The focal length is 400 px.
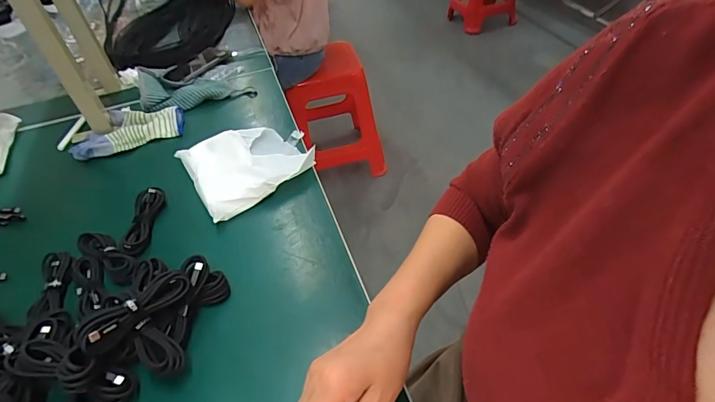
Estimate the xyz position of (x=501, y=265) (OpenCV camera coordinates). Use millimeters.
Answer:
(97, 44, 272)

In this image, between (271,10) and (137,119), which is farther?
(271,10)

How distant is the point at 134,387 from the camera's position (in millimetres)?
388

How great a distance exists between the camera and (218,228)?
0.54 m

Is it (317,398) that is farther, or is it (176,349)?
(176,349)

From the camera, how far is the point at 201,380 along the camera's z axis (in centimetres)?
41.5

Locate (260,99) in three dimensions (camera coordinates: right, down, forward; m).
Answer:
(-0.193, -0.202, 0.793)

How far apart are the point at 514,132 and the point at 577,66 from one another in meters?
0.05

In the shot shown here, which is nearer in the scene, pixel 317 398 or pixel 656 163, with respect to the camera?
pixel 656 163

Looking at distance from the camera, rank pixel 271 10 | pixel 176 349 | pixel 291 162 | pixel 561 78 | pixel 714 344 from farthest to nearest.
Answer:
pixel 271 10 > pixel 291 162 > pixel 176 349 > pixel 561 78 > pixel 714 344

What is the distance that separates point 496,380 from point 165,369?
0.31 meters

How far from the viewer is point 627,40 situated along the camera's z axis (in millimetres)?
220

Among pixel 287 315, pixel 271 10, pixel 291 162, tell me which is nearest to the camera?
pixel 287 315

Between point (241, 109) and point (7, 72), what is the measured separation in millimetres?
764

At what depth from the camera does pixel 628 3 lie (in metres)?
2.09

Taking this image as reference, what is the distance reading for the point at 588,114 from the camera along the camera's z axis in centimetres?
23.0

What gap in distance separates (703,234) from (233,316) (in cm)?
42.5

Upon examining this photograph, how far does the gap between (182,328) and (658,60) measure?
1.489ft

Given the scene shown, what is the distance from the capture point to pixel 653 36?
21.3 centimetres

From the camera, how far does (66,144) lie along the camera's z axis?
0.71 meters

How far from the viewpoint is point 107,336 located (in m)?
0.38

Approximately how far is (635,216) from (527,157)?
0.08 metres

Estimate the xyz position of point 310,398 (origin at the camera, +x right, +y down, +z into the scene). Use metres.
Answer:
(-0.034, 0.144, 0.292)
